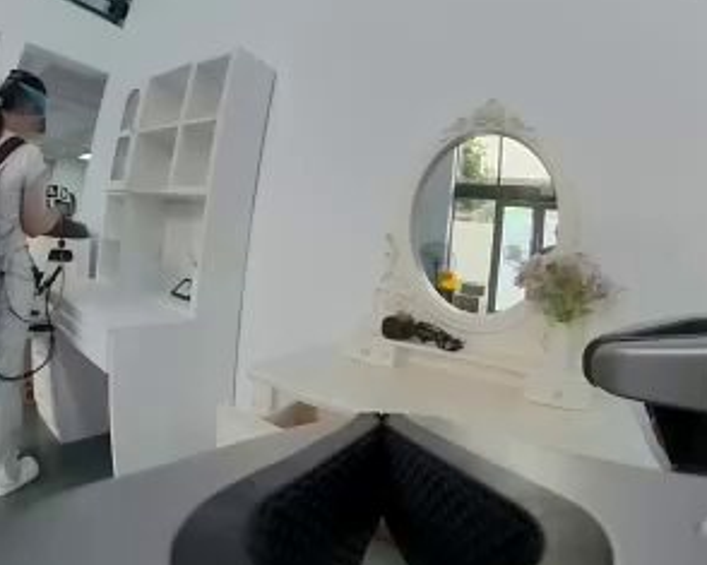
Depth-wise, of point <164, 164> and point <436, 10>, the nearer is point <436, 10>.
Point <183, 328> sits 4 feet from the camera.
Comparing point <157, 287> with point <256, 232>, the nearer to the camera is point <256, 232>.
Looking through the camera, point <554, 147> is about 3 feet away.
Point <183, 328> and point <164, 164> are 3 feet apart.
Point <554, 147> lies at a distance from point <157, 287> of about 6 feet.
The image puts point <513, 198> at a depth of 3 feet.
